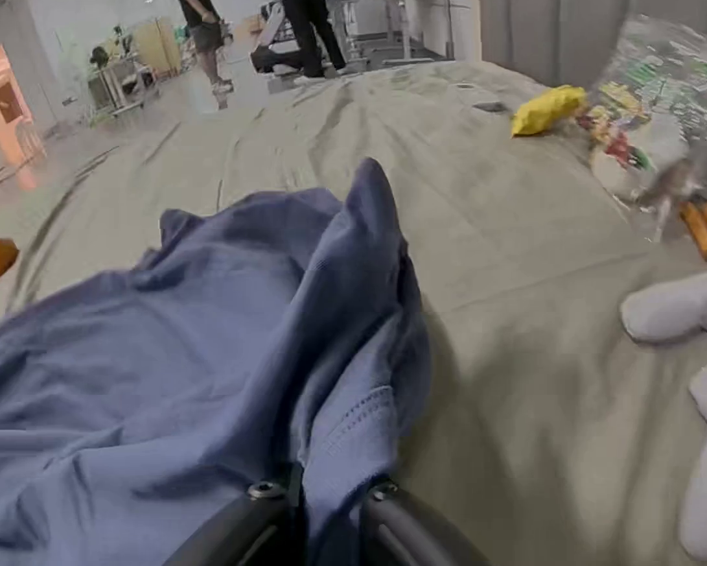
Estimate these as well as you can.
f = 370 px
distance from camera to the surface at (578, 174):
36 centimeters
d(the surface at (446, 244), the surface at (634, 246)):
18 centimeters
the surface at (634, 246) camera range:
26 centimeters
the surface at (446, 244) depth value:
29 centimeters
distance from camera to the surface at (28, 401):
19 centimeters
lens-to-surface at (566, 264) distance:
26 centimeters
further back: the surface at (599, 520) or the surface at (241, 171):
the surface at (241, 171)
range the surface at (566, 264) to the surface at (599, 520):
19 centimeters
